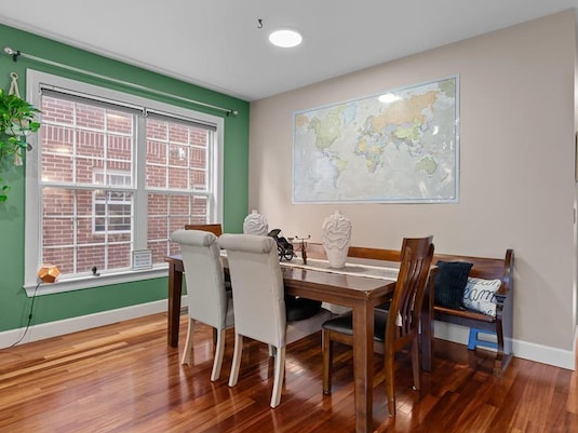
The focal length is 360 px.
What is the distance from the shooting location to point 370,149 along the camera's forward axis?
363cm

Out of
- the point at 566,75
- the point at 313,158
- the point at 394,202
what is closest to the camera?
the point at 566,75

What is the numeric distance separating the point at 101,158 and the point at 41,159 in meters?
0.51

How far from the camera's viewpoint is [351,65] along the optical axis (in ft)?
11.9

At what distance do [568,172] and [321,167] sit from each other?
2.28m

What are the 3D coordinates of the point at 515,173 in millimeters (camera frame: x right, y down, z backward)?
(1782, -340, -2761)

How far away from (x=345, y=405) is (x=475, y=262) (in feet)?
5.30

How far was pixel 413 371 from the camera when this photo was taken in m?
2.27

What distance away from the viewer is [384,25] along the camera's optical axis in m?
2.82

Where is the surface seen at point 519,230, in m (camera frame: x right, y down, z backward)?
(1.80, 0.11, -2.74)

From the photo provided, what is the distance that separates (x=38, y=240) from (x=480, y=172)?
12.5ft

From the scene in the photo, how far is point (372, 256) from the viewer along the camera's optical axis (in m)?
3.53

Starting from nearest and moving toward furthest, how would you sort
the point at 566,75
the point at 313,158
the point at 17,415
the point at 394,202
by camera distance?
the point at 17,415 → the point at 566,75 → the point at 394,202 → the point at 313,158

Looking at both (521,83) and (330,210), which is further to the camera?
(330,210)

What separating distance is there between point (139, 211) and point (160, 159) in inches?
25.2

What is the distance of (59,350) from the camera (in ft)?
9.66

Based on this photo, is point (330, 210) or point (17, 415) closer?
point (17, 415)

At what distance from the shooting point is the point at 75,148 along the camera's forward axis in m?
3.46

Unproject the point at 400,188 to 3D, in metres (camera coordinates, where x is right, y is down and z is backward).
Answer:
(1.07, -0.27, -3.42)

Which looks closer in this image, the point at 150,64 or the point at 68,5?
the point at 68,5

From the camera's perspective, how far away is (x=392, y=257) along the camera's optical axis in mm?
3380

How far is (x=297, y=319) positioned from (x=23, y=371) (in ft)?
6.44

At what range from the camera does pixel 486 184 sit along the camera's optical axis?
114 inches
